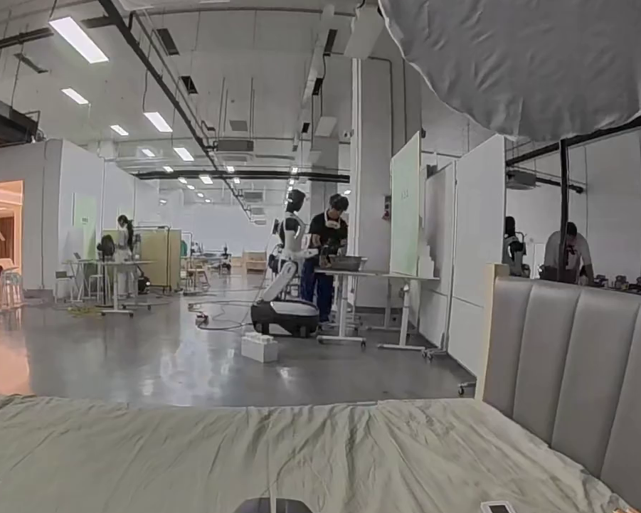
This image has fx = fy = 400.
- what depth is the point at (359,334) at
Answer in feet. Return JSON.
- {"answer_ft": 14.7}
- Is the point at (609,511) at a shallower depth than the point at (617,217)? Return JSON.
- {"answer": true}
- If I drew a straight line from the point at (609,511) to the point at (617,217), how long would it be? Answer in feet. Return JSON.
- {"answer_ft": 28.8}
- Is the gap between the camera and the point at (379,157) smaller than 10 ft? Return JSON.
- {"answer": false}
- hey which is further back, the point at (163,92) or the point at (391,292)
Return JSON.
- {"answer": "point at (163,92)"}
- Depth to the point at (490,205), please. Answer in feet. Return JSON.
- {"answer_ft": 9.0}
